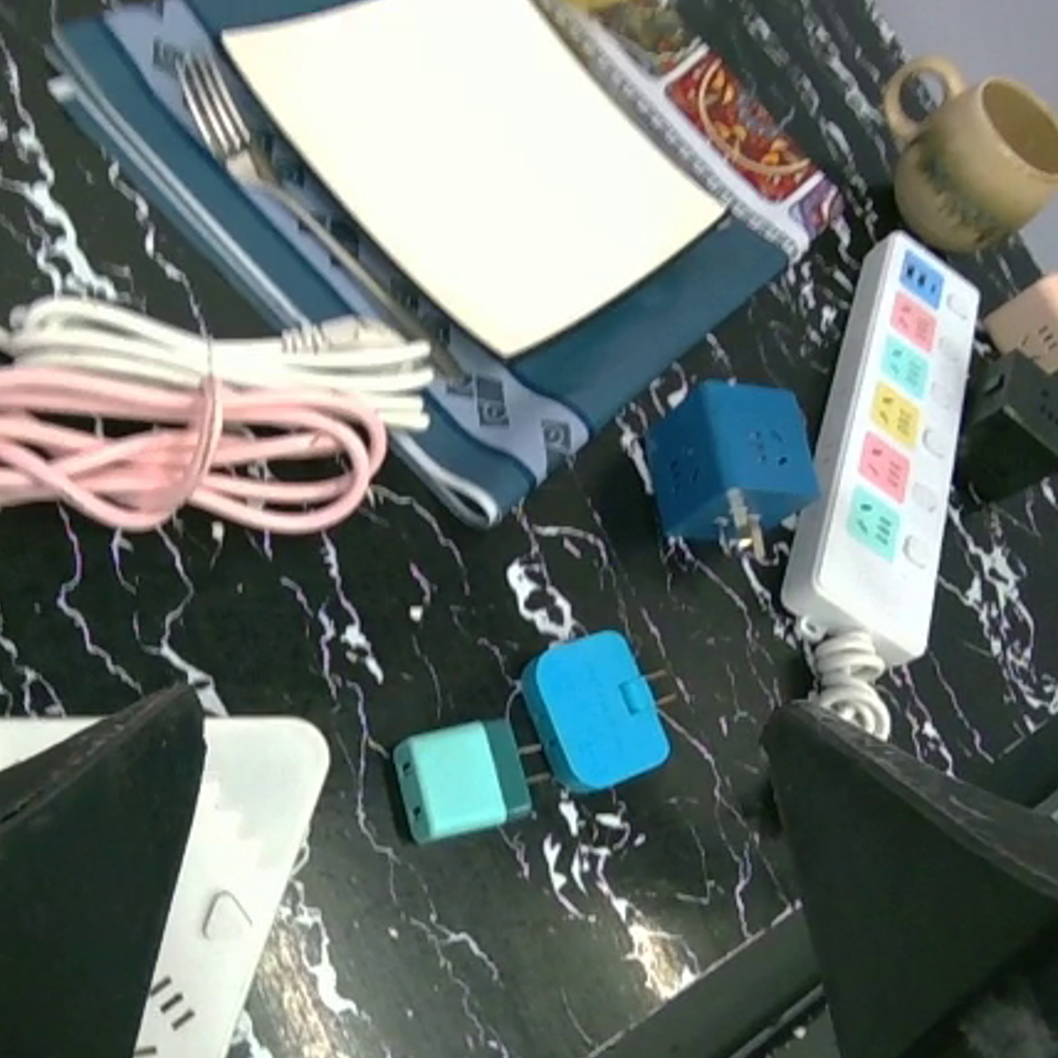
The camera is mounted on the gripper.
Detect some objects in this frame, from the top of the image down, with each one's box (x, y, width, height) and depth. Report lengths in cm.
- metal fork: [178, 54, 289, 329]; 46.3 cm
- white power strip: [781, 232, 198, 475]; 51.1 cm
- blue plug adapter: [645, 381, 173, 165]; 45.3 cm
- white cable: [801, 623, 89, 119]; 48.6 cm
- blue plug adapter: [522, 630, 148, 164]; 42.5 cm
- teal plug adapter: [393, 719, 138, 124]; 37.8 cm

